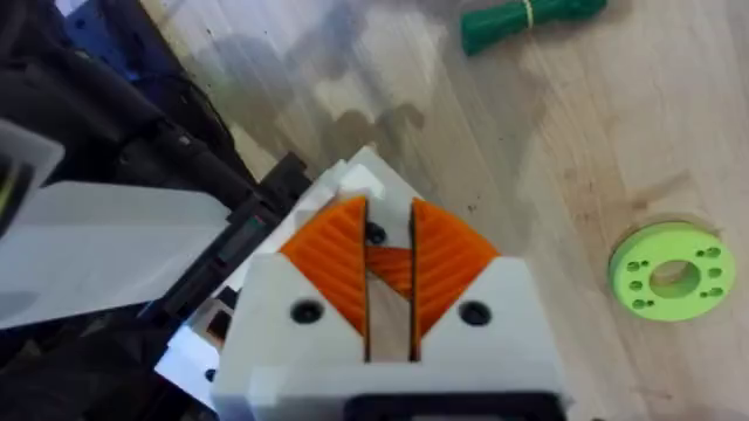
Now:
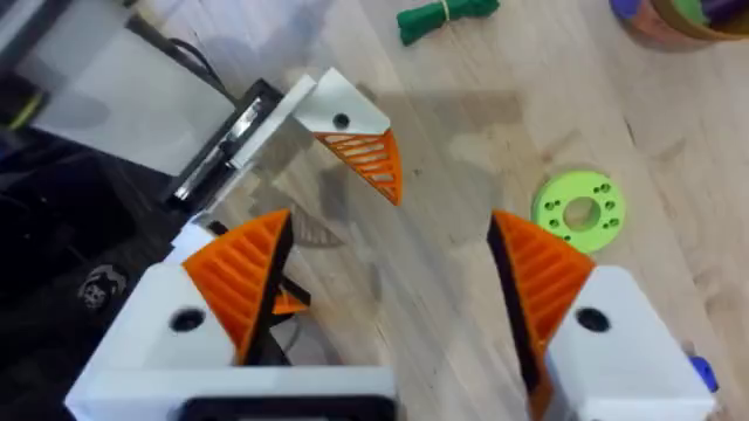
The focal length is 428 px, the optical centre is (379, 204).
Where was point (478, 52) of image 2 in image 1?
[566, 67]
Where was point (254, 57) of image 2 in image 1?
[280, 66]
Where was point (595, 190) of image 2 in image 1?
[698, 253]
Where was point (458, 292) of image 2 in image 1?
hidden
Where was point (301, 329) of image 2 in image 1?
hidden
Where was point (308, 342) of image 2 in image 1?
hidden
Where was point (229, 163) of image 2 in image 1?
[222, 280]
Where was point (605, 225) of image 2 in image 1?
[703, 293]
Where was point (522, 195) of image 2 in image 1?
[601, 245]
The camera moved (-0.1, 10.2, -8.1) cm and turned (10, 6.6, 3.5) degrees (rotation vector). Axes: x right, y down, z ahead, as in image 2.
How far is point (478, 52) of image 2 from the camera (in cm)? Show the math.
Match in image 1: (566, 67)
Lens distortion: small
Without the rotation = (566, 67) rotated by (-10, -6.6, -3.5) degrees = (498, 141)
Disparity in y = 141 - 52 = 89 px
Pixels from centre = 141 - 204 = -63 px
Depth = (focal length * move down - pixels from centre * move ahead) / disparity = (428 * 10.2 - (-63) * (-8.1)) / 89 = (4365.6 - 510.3) / 89 = 3855.3 / 89 = 43.3 cm
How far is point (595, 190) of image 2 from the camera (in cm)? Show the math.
Match in image 1: (698, 253)
Lens distortion: small
Without the rotation = (698, 253) rotated by (-10, -6.6, -3.5) degrees = (640, 307)
Disparity in y = 307 - 190 = 117 px
Pixels from centre = 307 - 204 = 103 px
Depth = (focal length * move down - pixels from centre * move ahead) / disparity = (428 * 10.2 - 103 * (-8.1)) / 117 = (4365.6 - (-834.3)) / 117 = 5199.9 / 117 = 44.4 cm
